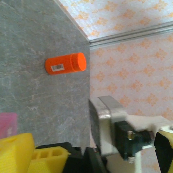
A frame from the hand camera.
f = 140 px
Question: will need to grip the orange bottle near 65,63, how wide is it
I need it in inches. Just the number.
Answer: 1.9

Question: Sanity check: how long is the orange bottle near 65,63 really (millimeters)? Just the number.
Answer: 119

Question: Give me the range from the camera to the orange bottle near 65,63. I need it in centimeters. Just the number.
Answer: 38.2

